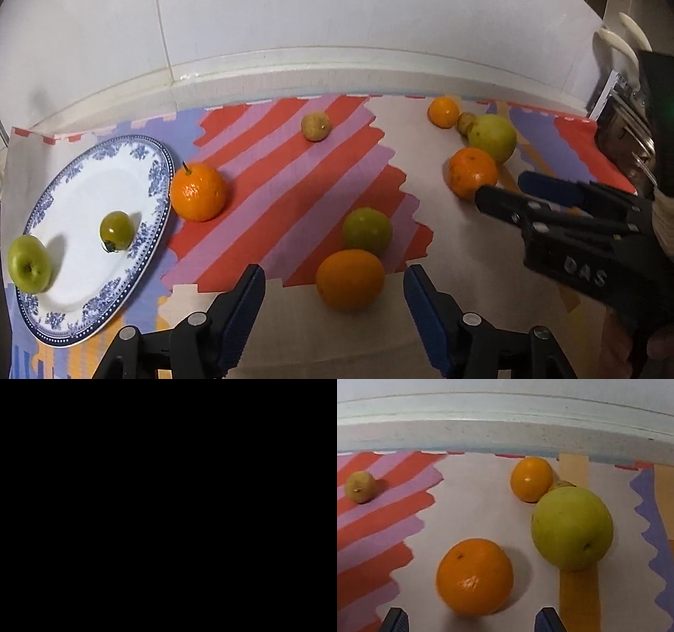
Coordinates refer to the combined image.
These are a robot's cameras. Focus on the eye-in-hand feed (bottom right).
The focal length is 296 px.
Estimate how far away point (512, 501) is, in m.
0.22
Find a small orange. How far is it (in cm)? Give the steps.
Position in the image: (531, 479)
Opposite edges: (515, 494), (547, 462)
Apparent size = sqrt((547 - 515)^2 + (494 - 462)^2) = 45 px
Actual size: about 3.4 cm
Depth = focal length * actual size / apparent size = 296 * 3.4 / 45 = 22.4 cm
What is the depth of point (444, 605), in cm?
16.9
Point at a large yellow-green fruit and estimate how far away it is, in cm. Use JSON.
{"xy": [571, 527], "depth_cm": 15.3}
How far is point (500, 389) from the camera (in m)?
0.23
